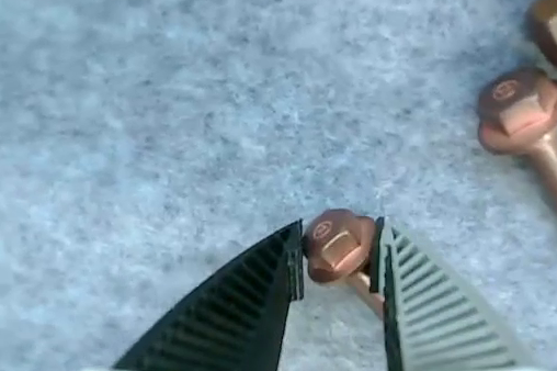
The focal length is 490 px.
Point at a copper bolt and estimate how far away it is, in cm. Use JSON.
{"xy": [340, 245], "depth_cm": 11.1}
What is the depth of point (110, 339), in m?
0.148
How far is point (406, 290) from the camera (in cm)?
9.7
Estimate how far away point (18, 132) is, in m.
0.118
